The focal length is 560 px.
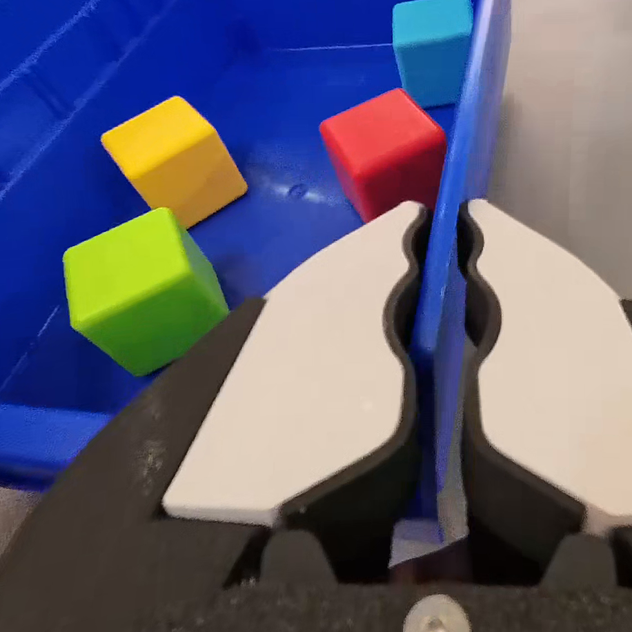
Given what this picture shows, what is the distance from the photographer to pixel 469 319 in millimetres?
102

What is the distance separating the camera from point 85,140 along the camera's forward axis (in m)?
0.29

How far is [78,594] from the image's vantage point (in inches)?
2.61

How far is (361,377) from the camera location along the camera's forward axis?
0.269 feet

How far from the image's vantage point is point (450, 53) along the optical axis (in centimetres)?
25.1

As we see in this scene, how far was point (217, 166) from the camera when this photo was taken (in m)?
0.27

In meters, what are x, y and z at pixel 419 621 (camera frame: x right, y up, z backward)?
(0.010, -0.028, -0.054)

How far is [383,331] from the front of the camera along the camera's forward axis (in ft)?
0.29

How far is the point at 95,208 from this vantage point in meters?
0.29

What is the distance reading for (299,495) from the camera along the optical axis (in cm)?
6.9
